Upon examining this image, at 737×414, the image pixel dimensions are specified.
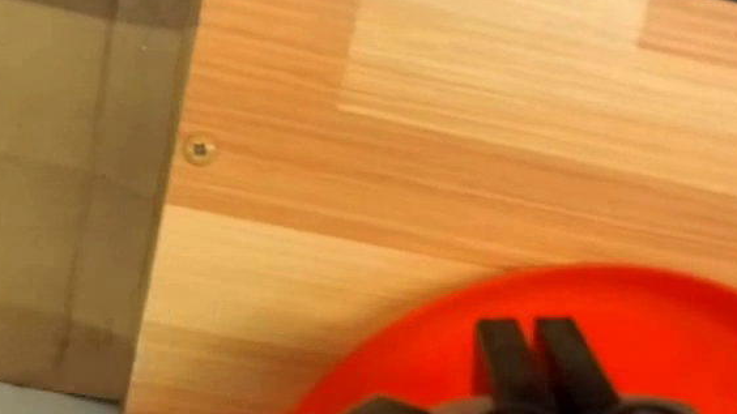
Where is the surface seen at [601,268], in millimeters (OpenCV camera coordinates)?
(59, 16, 241)

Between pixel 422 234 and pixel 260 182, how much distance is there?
4.3 centimetres

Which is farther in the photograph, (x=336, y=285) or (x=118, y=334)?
(x=118, y=334)

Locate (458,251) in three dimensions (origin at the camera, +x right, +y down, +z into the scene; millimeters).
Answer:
(23, 12, 248)

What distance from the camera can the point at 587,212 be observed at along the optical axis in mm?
250

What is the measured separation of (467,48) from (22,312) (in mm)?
192

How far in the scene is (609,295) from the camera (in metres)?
0.246

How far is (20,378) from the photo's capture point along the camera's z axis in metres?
0.345

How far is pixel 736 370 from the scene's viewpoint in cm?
25.0

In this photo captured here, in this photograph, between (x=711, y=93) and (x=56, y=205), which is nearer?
(x=711, y=93)

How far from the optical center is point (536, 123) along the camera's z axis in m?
0.246

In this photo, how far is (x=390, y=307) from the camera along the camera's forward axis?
9.74 inches

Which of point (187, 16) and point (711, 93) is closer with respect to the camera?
point (711, 93)

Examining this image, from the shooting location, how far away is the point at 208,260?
9.51 inches

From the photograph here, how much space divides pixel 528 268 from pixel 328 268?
0.171ft

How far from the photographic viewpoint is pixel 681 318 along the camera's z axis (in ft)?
0.812
